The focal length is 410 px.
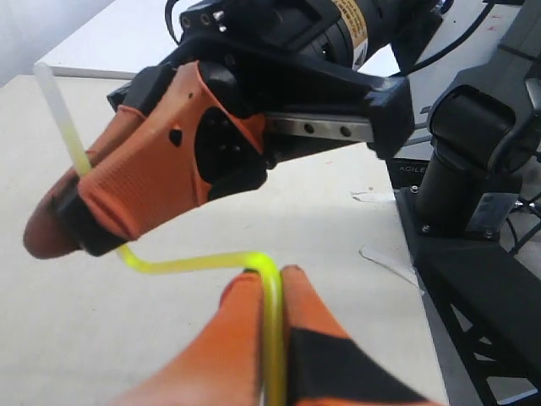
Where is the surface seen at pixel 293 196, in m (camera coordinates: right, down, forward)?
(0.033, 0.017, 0.561)

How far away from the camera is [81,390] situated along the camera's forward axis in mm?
350

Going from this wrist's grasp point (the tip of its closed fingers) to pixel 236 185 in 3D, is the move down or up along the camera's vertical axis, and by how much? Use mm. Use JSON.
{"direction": "up", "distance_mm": 31}

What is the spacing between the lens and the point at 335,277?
45.8cm

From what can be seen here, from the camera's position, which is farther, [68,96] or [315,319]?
[68,96]

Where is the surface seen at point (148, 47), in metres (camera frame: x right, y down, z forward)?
(-0.249, -0.280, 0.862)

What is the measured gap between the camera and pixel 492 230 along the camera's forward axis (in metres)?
0.484

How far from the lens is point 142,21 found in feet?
3.208

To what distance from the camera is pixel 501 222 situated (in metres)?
0.478

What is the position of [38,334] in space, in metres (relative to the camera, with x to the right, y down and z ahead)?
(-0.212, 0.138, 0.387)

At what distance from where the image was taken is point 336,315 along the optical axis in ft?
1.380

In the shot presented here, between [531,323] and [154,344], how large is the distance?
0.392m

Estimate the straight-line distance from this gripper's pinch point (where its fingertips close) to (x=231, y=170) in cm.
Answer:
8.9

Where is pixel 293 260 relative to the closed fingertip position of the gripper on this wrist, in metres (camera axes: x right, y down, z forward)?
(0.026, 0.055, 0.354)

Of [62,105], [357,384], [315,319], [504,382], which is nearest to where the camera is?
[357,384]

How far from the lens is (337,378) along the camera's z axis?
0.217 ft

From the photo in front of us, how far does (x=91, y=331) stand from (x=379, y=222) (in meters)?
0.348

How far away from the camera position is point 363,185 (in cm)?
58.9

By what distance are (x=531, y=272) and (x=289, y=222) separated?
27.7 cm

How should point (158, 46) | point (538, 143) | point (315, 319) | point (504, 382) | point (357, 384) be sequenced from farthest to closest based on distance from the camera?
point (158, 46) > point (504, 382) > point (538, 143) > point (315, 319) > point (357, 384)

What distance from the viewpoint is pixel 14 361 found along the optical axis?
1.200 feet

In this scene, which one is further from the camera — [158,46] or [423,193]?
[158,46]

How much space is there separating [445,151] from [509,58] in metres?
0.105

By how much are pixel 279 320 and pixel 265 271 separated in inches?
0.68

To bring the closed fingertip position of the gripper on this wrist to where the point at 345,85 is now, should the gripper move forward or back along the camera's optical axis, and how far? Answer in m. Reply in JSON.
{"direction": "forward", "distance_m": 0.049}

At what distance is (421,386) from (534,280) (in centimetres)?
19.9

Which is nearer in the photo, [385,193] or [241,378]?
[241,378]
